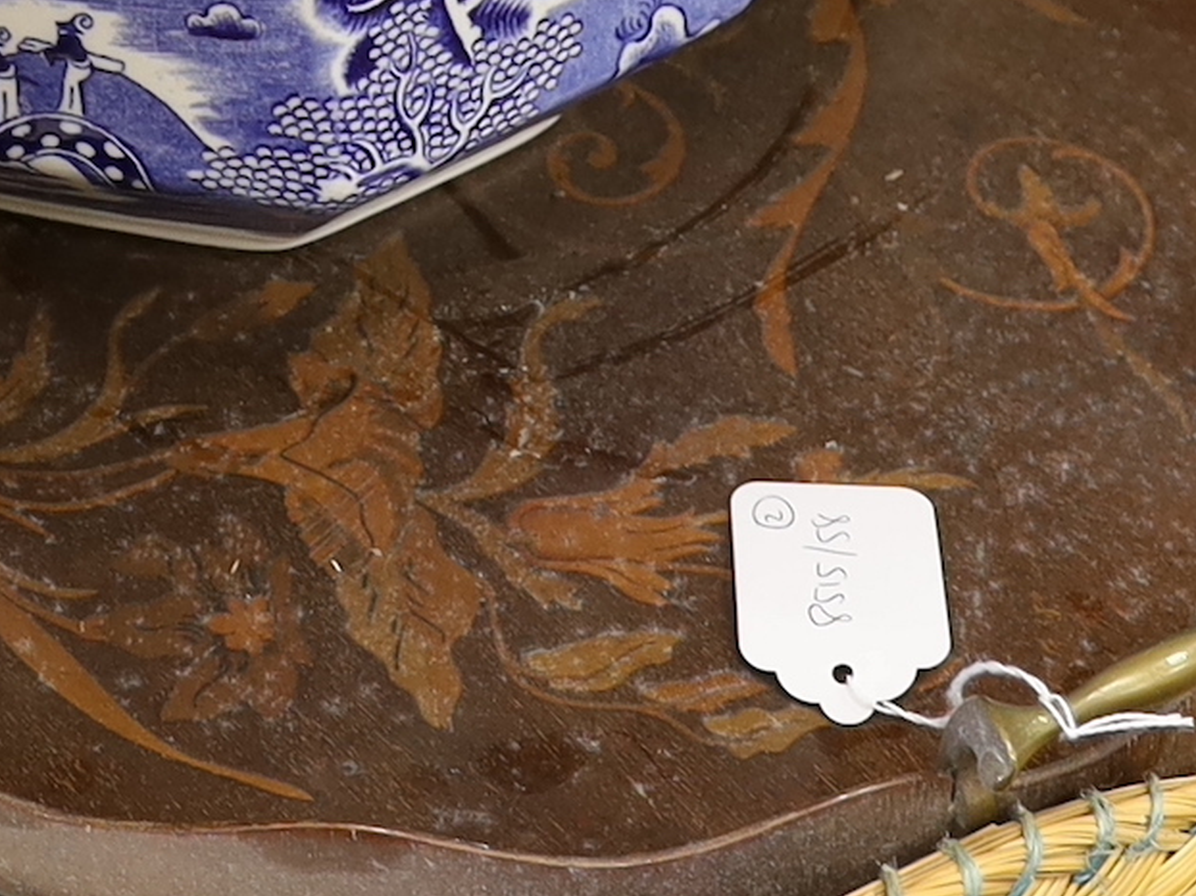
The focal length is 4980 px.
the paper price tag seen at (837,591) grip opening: 4.3 cm
